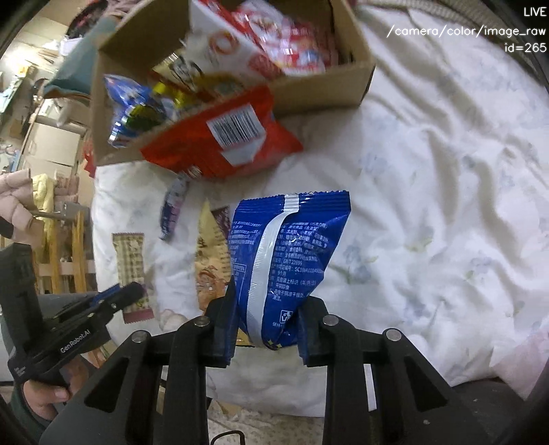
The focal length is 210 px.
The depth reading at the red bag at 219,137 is 12cm.
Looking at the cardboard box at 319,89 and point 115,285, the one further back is point 115,285.
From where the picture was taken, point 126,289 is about 17cm away.
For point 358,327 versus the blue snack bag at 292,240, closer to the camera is the blue snack bag at 292,240.
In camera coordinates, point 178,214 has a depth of 23cm.
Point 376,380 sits 5cm from the camera.
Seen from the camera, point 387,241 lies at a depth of 14cm.
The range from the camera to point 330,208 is 9cm.
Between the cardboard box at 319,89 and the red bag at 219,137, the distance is 8cm.
